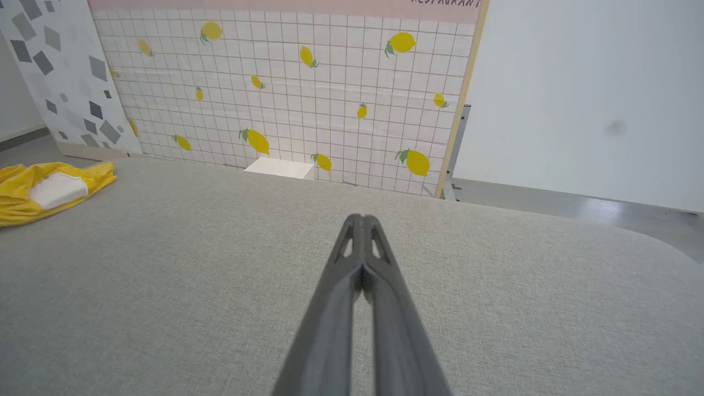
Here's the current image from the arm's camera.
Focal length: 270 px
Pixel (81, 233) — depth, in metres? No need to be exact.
about 0.33 metres
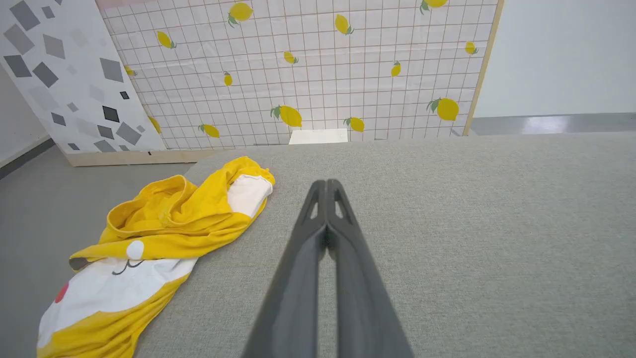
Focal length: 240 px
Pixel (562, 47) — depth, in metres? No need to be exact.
about 0.92 metres
